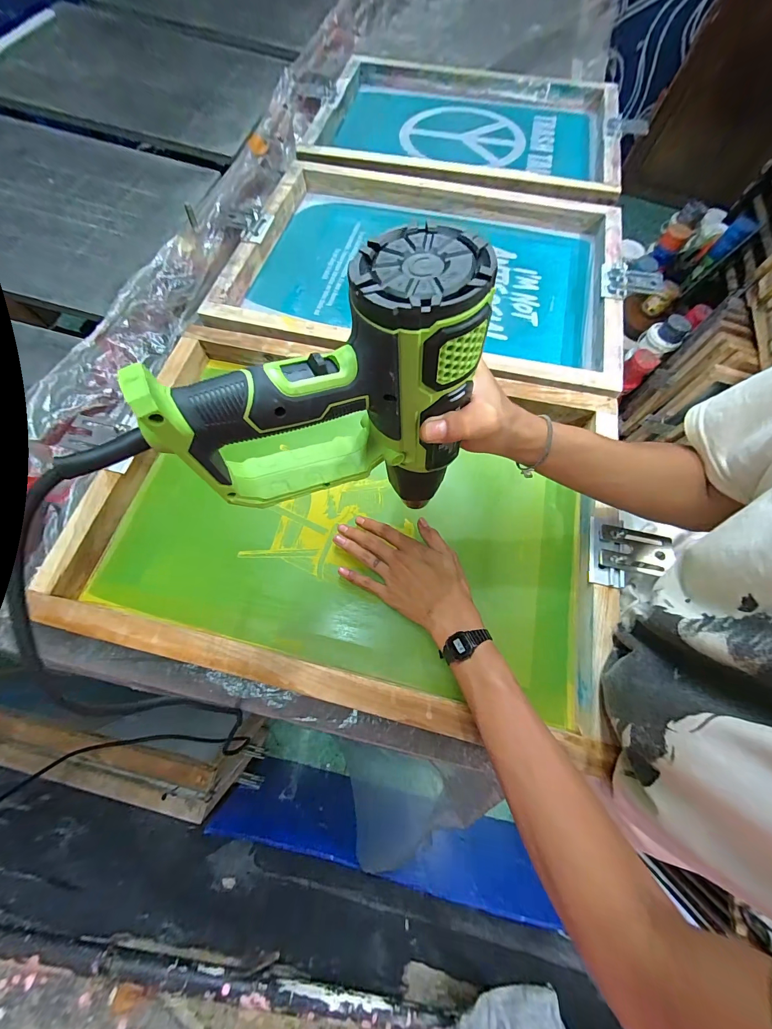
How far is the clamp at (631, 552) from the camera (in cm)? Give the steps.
Edges: (589, 553), (674, 553)
True size: about 9.8 cm
Apparent size = 674 - 589 = 85 px
Focal length: about 350 px
Distance from the camera = focal length * true size / apparent size = 350 * 9.8 / 85 = 40.4 cm
